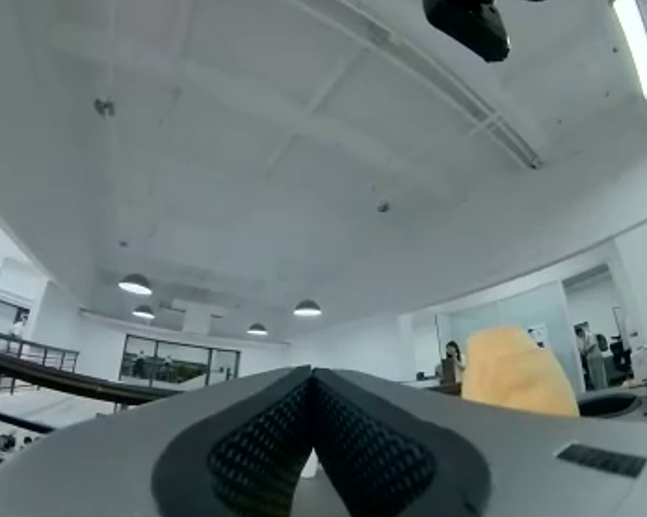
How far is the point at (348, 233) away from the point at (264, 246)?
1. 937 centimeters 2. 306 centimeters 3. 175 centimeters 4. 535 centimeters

3. 175 centimeters

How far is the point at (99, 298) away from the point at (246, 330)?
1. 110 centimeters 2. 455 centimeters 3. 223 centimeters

2. 455 centimeters

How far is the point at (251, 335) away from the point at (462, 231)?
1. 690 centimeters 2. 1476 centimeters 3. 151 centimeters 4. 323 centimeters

1. 690 centimeters

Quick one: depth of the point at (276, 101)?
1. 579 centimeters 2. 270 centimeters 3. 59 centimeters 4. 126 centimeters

2. 270 centimeters

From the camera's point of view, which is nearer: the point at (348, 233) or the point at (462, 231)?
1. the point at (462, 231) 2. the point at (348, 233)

1. the point at (462, 231)

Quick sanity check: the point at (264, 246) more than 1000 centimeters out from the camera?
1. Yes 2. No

2. No

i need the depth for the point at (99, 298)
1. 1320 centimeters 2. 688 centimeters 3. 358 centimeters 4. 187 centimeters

2. 688 centimeters

